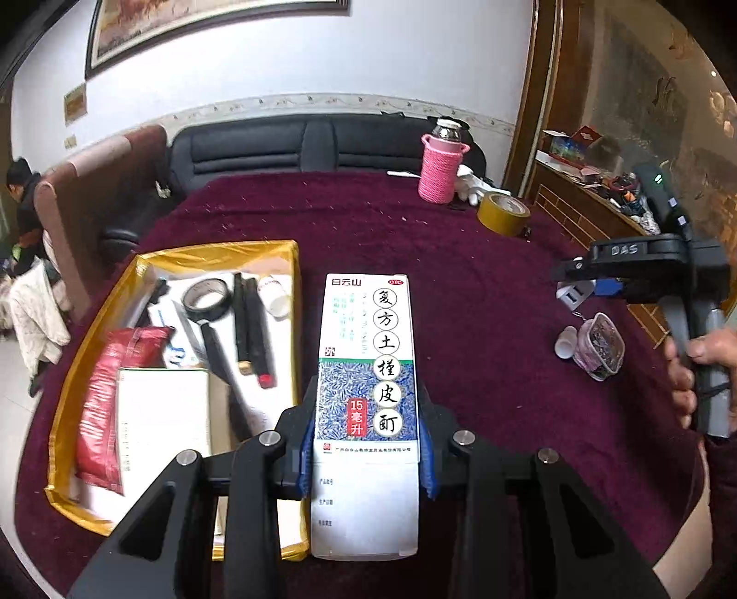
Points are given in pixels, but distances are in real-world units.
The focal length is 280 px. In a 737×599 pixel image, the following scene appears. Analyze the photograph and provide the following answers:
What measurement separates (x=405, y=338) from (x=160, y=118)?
210.9 centimetres

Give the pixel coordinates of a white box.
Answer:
(161, 428)

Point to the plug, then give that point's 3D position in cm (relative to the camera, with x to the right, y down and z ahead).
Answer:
(570,295), at (19.9, -1.4, 22.5)

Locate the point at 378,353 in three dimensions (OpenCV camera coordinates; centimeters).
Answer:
(0.4, 1.6, 10.1)

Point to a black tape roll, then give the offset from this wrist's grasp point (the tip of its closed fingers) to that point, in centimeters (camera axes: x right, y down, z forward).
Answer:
[205,295], offset (-19.2, -5.2, 16.6)

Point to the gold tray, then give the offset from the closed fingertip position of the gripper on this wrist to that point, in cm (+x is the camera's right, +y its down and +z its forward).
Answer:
(285,251), offset (-9.6, -10.3, 18.7)

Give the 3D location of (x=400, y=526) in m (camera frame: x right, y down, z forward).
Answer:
(0.010, 0.069, 0.070)

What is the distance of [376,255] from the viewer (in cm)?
39.4

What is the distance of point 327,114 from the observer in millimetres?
1302

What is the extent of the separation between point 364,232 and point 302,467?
0.409 metres

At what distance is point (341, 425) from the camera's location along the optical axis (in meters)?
0.087

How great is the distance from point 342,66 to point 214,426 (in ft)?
5.911

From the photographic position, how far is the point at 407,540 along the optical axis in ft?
0.220

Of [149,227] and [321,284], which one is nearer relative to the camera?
[321,284]

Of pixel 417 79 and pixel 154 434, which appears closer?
pixel 154 434

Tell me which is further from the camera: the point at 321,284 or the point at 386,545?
the point at 321,284

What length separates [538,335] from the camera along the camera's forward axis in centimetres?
30.7

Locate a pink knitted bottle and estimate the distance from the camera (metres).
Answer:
(439, 168), 0.521 metres

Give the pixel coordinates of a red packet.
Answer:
(112, 396)

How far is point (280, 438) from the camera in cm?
7.7

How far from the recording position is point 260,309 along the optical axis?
287mm

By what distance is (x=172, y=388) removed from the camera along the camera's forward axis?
0.457ft

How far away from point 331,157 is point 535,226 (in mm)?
1131
